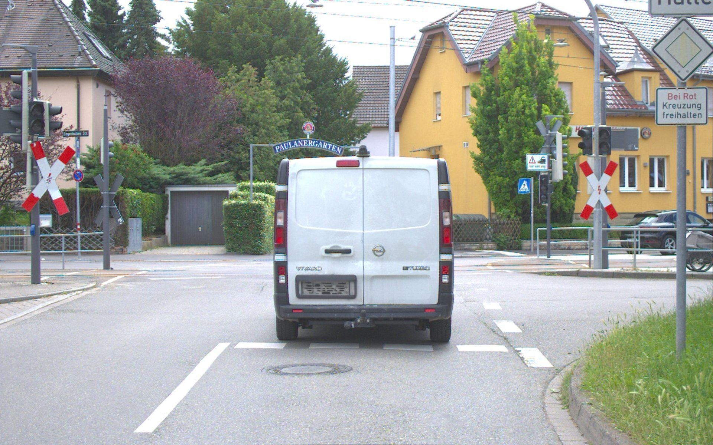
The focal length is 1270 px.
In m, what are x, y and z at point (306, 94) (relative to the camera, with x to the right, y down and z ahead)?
(-2.33, -6.00, 62.19)

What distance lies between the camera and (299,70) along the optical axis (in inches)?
2479

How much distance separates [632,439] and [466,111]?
49.7 meters

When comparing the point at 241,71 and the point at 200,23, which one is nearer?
the point at 241,71

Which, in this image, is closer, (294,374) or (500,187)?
(294,374)

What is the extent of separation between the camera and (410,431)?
8.40 meters

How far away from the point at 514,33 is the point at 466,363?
4407cm

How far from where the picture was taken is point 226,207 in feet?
168

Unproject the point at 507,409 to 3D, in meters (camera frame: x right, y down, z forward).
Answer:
(1.13, 1.41, 9.40)

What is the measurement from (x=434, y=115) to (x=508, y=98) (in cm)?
794

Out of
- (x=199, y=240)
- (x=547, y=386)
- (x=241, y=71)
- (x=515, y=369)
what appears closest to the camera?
(x=547, y=386)

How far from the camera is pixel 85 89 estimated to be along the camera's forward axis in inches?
2180

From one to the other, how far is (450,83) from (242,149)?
10.1m

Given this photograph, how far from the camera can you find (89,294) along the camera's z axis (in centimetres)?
2072

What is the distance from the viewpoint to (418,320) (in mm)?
12233

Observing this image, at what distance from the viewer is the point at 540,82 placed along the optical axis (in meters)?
51.6

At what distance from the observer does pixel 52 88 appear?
55.4 meters

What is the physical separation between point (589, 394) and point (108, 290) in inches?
547

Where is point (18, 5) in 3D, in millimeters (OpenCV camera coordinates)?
(-15633, -9809, 59157)

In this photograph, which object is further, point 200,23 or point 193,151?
point 200,23

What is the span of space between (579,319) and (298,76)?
46944 mm

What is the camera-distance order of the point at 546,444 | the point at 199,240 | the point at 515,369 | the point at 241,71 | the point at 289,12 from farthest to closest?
the point at 289,12, the point at 241,71, the point at 199,240, the point at 515,369, the point at 546,444

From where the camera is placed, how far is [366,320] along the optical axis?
40.3ft
